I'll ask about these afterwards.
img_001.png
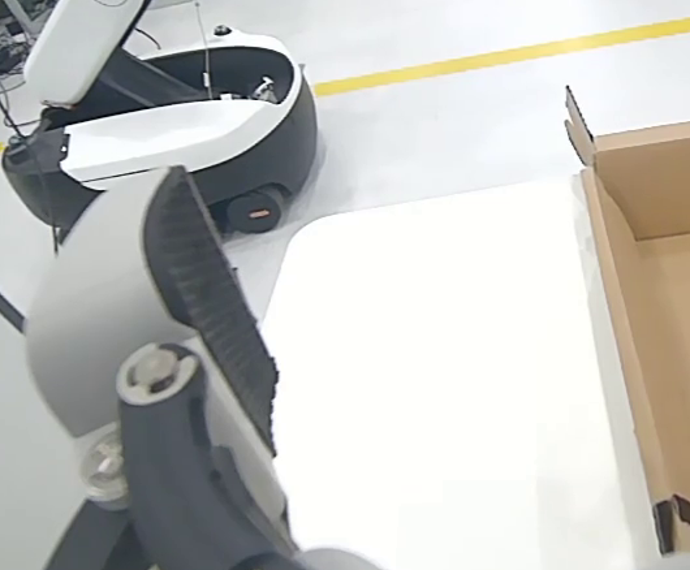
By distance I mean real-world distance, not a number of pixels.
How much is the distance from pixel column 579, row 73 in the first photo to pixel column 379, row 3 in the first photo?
about 1.12 metres
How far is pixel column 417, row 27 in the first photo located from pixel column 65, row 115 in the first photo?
about 1.25 metres
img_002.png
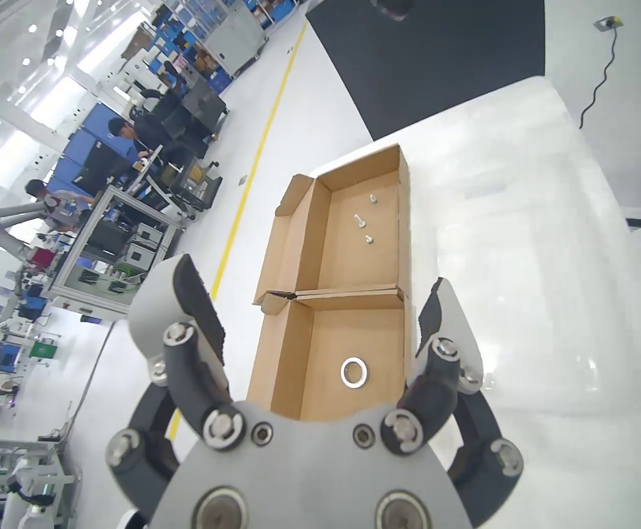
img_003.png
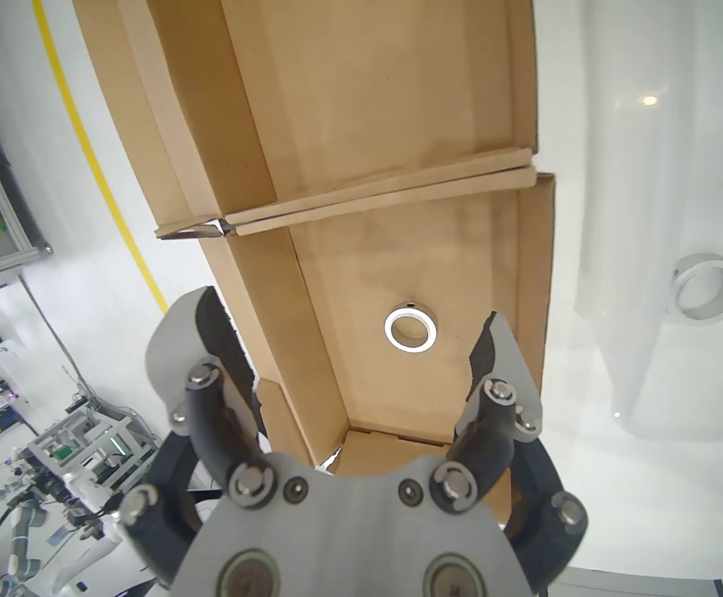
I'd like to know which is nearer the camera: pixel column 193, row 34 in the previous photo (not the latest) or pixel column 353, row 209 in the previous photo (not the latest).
pixel column 353, row 209 in the previous photo (not the latest)
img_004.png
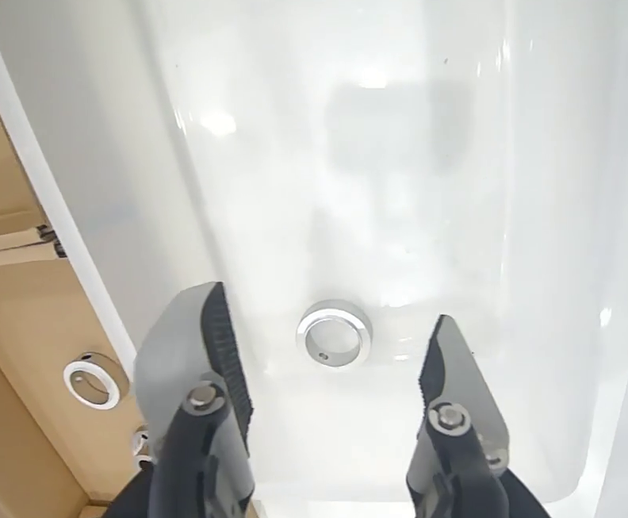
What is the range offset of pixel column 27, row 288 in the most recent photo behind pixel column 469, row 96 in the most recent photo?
about 0.09 metres
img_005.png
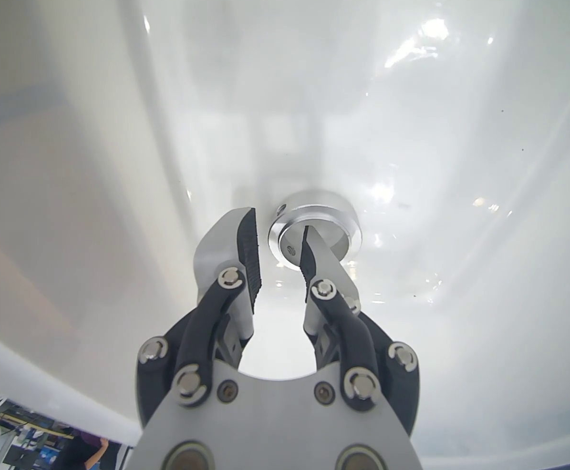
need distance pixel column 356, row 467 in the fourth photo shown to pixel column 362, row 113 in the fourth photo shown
about 0.26 metres
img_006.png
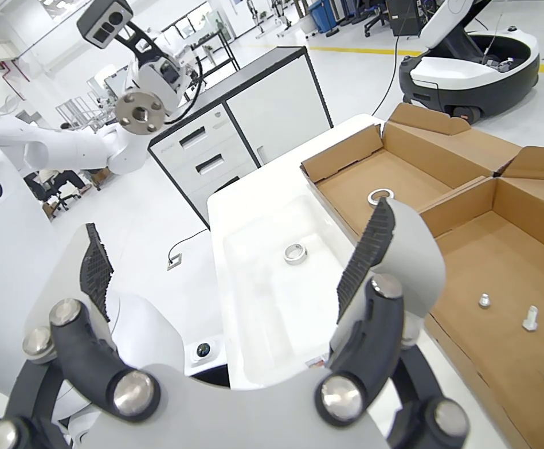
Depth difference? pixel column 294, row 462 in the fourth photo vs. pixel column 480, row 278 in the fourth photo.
about 0.08 metres
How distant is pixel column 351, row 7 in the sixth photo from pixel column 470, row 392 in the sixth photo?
about 5.98 metres
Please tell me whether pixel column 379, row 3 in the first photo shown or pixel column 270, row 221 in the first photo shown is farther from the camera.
pixel column 379, row 3 in the first photo shown
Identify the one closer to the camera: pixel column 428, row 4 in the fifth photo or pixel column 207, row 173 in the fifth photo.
pixel column 428, row 4 in the fifth photo
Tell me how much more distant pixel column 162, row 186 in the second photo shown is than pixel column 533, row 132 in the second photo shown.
about 2.51 metres
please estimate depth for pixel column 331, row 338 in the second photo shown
about 0.47 metres
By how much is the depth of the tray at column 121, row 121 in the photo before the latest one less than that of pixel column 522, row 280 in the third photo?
0.10 metres
